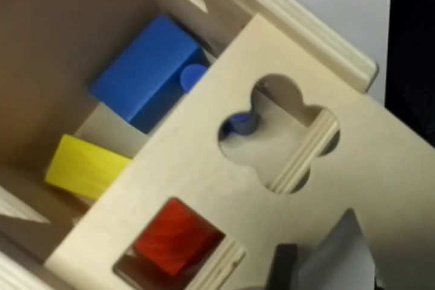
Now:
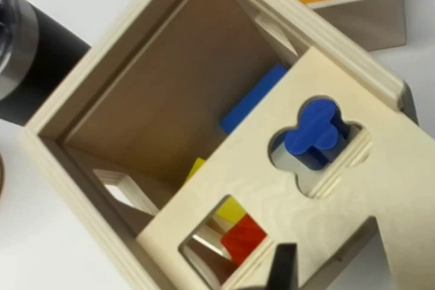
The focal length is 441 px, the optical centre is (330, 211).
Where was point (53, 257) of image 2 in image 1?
out of view
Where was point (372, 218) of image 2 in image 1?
moved
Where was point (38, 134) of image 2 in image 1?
out of view
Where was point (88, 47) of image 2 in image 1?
out of view
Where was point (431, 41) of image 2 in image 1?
out of view
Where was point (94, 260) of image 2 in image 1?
out of view
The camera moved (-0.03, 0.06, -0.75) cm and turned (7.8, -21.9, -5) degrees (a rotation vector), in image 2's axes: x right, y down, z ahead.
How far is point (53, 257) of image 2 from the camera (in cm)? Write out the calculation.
In image 1: out of view, so can't triangulate
Estimated depth ≈ 37.5 cm
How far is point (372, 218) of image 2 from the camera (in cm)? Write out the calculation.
In image 1: it moved, so can't triangulate
Estimated depth ≈ 18.4 cm
